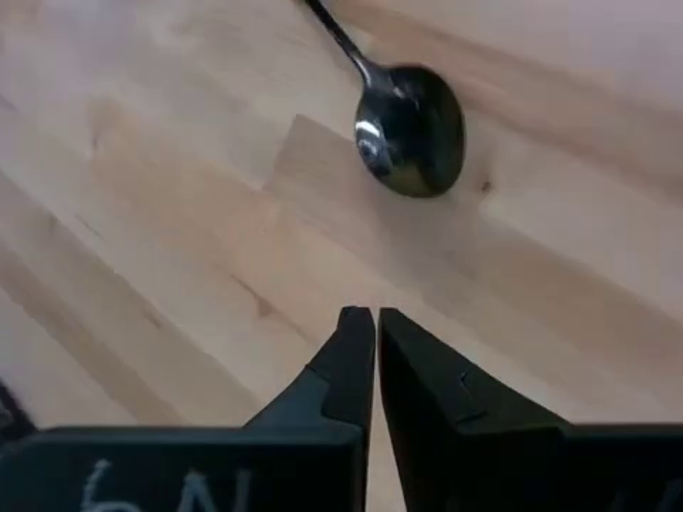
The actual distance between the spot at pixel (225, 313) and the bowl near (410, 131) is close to fourteen centimetres.
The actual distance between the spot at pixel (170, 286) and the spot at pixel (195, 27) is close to fourteen centimetres.
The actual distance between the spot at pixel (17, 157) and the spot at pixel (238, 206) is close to nineteen centimetres.
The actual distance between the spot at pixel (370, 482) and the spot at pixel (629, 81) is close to nineteen centimetres.
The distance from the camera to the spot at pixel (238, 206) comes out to twenty-three centimetres.
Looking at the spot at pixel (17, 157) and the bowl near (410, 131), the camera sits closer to the bowl near (410, 131).
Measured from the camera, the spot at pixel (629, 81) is sixteen centimetres away.
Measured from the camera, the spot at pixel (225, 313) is twenty-four centimetres away.
